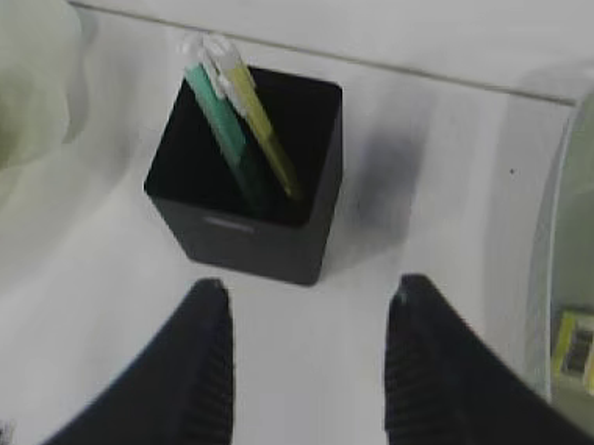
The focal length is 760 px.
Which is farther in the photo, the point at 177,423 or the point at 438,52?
the point at 438,52

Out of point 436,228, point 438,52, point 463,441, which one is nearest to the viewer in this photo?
point 463,441

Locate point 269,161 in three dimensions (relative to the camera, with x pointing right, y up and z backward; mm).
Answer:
(-14, 32, -402)

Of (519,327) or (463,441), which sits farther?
(519,327)

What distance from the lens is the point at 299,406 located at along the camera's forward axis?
1.319 ft

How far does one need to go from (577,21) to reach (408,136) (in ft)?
0.435

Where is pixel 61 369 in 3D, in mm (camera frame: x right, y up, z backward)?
(-123, -76, -417)

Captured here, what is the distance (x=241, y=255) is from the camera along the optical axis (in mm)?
387

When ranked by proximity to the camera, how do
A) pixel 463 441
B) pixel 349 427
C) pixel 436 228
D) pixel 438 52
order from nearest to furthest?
pixel 463 441
pixel 349 427
pixel 436 228
pixel 438 52

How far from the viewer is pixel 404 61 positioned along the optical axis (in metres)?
0.463

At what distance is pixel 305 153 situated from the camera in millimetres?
405

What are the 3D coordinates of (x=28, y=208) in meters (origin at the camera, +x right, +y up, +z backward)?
(-0.155, 0.009, -0.450)

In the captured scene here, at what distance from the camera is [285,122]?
38.9 cm

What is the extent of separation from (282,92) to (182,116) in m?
0.049

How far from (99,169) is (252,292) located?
0.120 meters

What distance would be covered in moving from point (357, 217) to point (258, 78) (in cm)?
11.2

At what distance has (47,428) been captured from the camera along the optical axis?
1.339 ft

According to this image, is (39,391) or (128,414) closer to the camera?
(128,414)

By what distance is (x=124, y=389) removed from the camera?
0.088 m

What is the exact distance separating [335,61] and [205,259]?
0.148 m

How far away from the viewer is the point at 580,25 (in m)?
0.462

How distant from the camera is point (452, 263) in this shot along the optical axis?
1.378 ft

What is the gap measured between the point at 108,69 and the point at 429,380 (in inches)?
16.70
